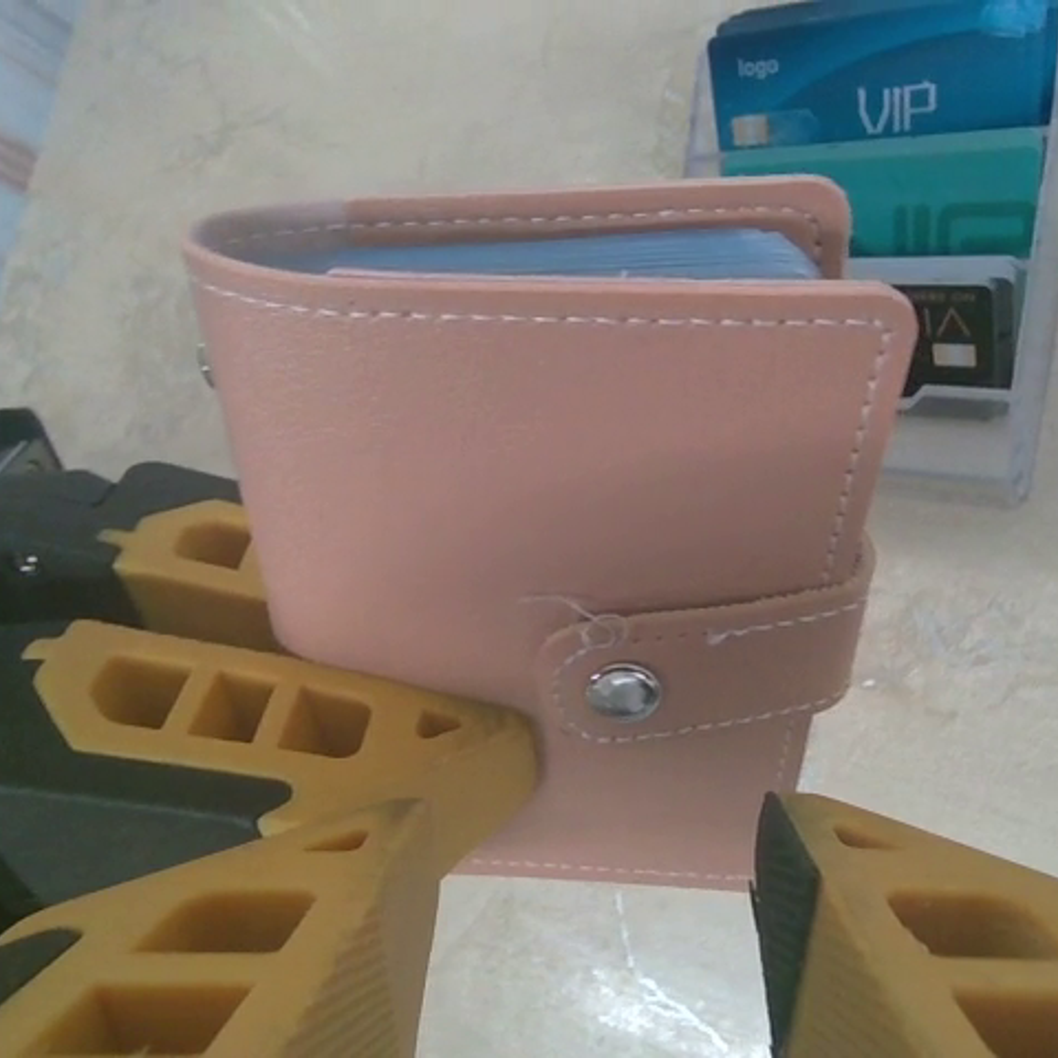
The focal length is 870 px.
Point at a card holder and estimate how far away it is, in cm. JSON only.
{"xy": [538, 463], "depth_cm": 9.6}
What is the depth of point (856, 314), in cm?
8.6
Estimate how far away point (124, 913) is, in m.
0.067
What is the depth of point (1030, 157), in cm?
21.5
